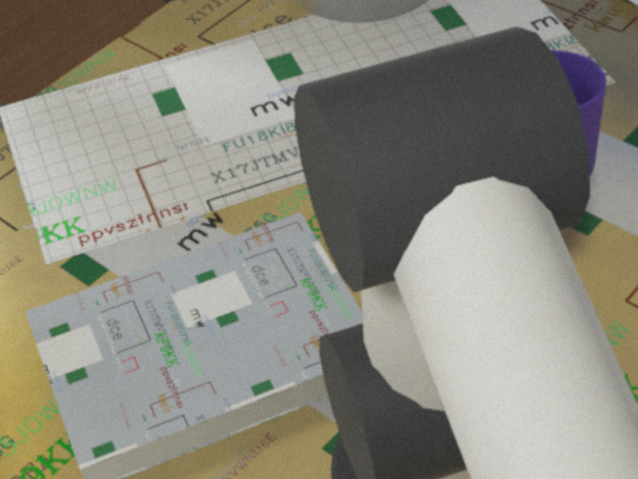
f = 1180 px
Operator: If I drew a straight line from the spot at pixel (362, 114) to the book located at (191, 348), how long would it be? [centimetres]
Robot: 39.4
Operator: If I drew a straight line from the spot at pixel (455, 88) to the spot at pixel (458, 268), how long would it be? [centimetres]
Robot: 8.5
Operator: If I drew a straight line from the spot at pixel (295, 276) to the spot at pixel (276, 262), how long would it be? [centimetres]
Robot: 2.3
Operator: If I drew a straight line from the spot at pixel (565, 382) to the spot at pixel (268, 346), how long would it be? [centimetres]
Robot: 40.7
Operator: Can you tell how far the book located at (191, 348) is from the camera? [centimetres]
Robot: 89.3
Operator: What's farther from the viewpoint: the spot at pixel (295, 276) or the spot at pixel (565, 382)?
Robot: spot at pixel (295, 276)
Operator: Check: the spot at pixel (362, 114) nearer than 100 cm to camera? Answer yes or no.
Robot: Yes.
